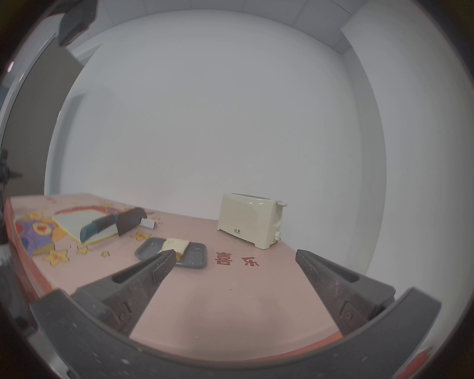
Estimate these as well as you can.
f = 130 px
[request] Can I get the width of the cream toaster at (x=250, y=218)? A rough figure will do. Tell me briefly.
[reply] Measured across, the cream toaster at (x=250, y=218) comes to 6 in.
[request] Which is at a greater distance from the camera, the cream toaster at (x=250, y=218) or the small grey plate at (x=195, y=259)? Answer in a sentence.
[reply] Of the cream toaster at (x=250, y=218) and the small grey plate at (x=195, y=259), the one farther from the camera is the cream toaster.
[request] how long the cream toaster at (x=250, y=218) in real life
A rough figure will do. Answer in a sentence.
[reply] Judging from the image, the cream toaster at (x=250, y=218) is about 9 in long.
